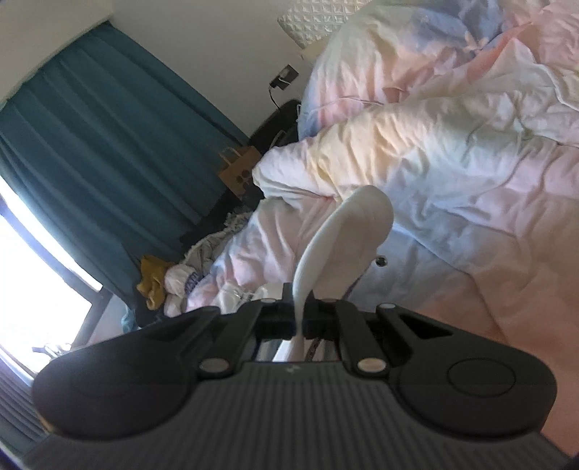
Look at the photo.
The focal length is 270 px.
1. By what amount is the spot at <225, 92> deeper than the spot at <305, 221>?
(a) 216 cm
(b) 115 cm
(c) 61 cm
b
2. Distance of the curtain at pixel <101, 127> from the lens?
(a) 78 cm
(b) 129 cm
b
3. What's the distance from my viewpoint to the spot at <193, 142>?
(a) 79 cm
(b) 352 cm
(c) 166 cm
c
